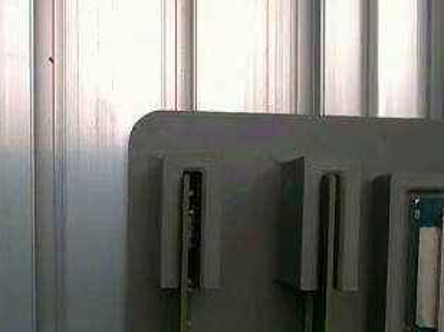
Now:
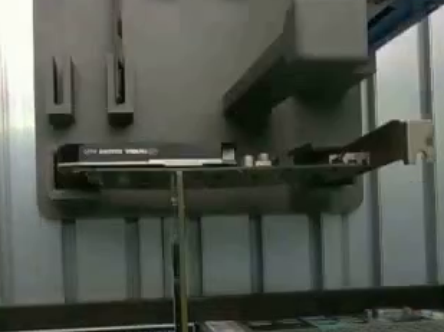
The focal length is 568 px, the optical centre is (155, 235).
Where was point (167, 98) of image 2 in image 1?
out of view
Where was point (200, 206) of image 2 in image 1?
out of view
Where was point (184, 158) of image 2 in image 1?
out of view
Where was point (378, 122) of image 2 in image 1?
out of view
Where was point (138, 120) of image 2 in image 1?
out of view
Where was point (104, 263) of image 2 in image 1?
out of view
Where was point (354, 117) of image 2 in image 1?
out of view
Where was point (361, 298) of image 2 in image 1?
out of view
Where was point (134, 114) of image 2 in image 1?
out of view
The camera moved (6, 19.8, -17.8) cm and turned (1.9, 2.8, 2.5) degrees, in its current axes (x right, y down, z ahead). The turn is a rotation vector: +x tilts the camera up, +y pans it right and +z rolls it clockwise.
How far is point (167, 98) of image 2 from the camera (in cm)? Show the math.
Same point in image 1: out of view, so can't triangulate
Depth ≈ 35.0 cm
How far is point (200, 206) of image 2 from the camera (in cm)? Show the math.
Same point in image 1: out of view, so can't triangulate
Depth ≈ 36.1 cm
